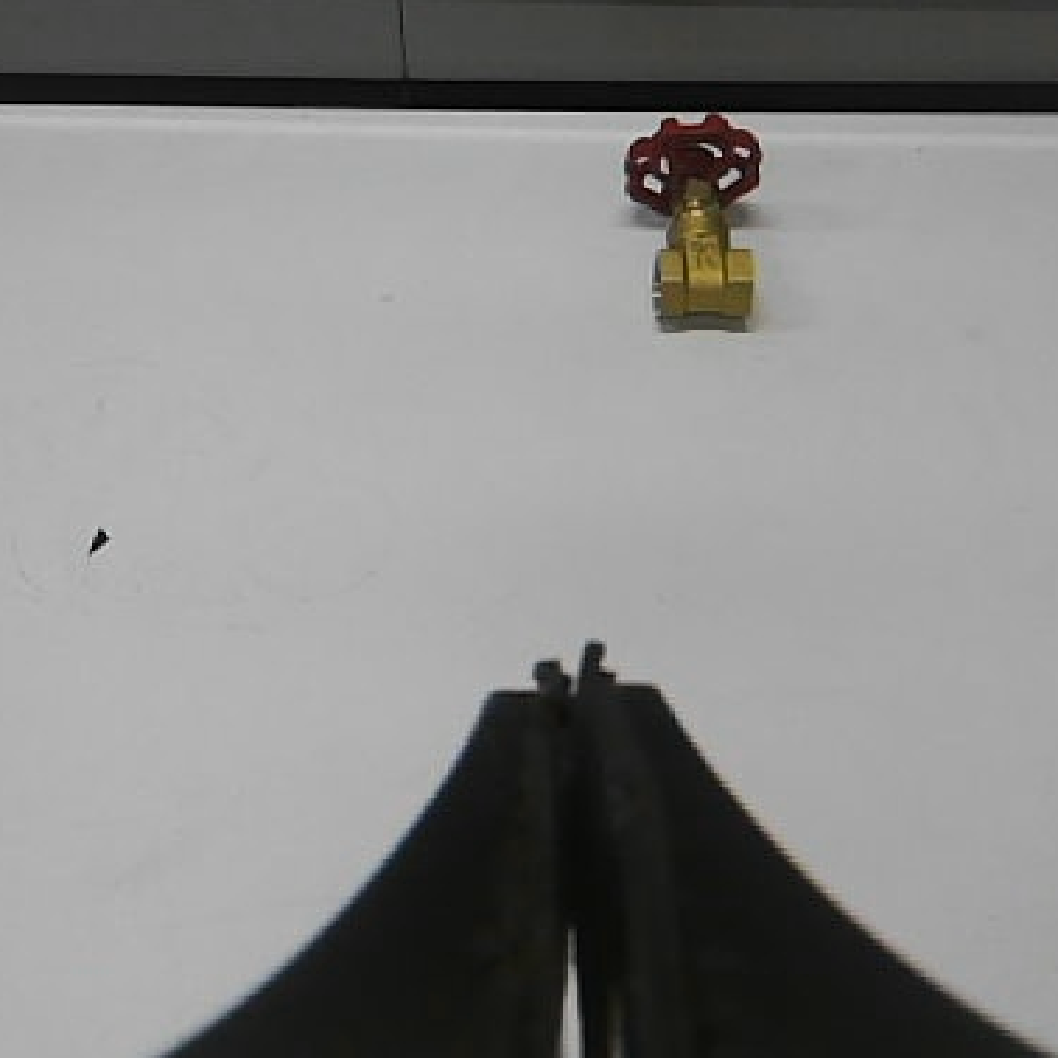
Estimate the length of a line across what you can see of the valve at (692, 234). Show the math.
Physical size ≈ 7.2 cm
Endpoints: (692, 124), (692, 326)
Apparent size = 326 − 124 = 202 px
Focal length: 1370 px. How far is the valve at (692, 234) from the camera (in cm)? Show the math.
Depth = focal length × physical size ÷ apparent size = 1370 × 7.2 ÷ 202 = 48.8 cm
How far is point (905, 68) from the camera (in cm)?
57.4
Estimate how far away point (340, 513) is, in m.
0.434
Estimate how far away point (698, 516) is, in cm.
43.6
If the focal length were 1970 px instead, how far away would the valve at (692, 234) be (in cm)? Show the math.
Depth = focal length × physical size ÷ apparent size = 1970 × 7.2 ÷ 202 = 70.2 cm
